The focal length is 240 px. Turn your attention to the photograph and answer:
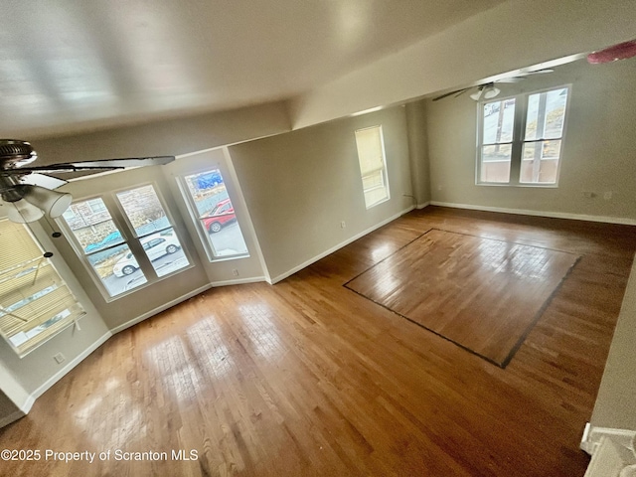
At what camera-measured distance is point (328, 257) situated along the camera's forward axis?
4699 millimetres

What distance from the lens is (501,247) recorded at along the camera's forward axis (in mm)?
3830

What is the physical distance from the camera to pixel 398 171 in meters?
5.61

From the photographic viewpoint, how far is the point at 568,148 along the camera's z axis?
3.91m

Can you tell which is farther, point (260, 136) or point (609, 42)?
point (260, 136)

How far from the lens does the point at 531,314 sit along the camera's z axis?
256cm

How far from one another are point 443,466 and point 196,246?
4.28 meters

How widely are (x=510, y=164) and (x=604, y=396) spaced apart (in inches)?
185

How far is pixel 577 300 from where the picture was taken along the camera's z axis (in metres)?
2.60

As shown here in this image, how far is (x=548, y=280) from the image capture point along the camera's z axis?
9.73ft

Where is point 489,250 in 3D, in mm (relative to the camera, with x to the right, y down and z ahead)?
(2763, 200, 3812)

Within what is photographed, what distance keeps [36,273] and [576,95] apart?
802 centimetres

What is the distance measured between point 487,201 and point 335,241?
3.48 metres

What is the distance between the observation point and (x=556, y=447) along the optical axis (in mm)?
1569

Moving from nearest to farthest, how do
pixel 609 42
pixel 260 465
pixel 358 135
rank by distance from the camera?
pixel 609 42
pixel 260 465
pixel 358 135

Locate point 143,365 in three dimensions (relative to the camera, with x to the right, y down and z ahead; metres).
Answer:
(-2.22, 1.61, 3.01)

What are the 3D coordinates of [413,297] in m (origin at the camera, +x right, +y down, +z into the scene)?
(1.28, 0.79, 3.16)

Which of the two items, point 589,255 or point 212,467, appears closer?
point 212,467

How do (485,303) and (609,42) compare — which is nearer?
(609,42)

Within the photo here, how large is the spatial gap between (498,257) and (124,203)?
574cm

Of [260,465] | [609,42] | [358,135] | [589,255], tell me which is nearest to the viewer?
[609,42]

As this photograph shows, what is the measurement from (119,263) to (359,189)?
4.42m

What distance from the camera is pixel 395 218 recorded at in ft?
19.0
